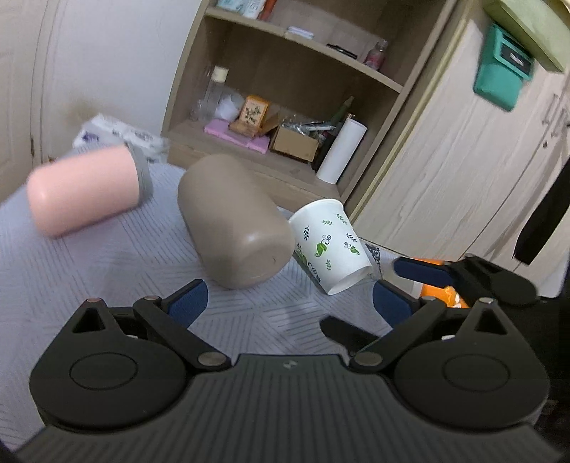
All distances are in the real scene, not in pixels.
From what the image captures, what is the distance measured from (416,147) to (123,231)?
531 mm

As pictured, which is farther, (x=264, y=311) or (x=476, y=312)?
(x=264, y=311)

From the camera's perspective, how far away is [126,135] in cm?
68.0

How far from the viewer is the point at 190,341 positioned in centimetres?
6.6

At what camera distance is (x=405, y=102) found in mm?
501

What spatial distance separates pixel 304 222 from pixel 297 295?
0.068 meters

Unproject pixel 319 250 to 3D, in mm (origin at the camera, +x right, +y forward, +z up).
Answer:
(27, 236, -29)

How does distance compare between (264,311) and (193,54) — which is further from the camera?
(193,54)

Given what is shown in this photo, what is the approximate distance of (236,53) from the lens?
2.229 feet

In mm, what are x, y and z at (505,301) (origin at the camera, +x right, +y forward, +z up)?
(145, 125, -56)

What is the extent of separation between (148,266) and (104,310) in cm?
12.1

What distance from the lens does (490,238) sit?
0.615m

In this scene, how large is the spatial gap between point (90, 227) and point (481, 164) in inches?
28.21

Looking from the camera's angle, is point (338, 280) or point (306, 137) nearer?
point (338, 280)

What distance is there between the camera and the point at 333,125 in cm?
74.4

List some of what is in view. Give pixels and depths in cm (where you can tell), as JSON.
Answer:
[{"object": "white leaf-print paper cup", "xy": [330, 244], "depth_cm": 23.4}, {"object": "orange cup", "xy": [440, 296]}, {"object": "taupe cup", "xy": [233, 223], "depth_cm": 17.7}, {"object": "pink cup", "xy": [84, 191], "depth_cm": 15.8}, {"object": "bench", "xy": [89, 271], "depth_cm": 15.4}]

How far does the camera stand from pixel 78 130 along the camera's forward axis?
0.865 m

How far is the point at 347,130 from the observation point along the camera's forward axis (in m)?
0.610
